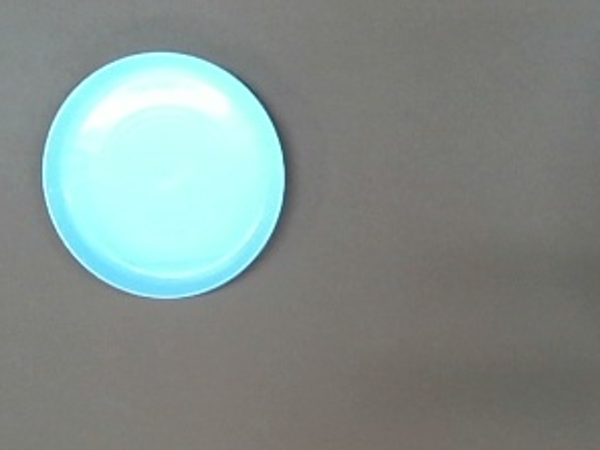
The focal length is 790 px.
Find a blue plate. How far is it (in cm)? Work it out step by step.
Position in the image: (164, 156)
Opposite edges: (163, 53), (163, 297)
Size in pixels = 297 − 53 = 244 px
Real size ≈ 18.7 cm
Depth = focal length × real size / size in pixels = 790 × 18.7 / 244 = 60.5 cm
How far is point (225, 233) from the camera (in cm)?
61.5
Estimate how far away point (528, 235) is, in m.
0.612
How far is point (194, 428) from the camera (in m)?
0.651
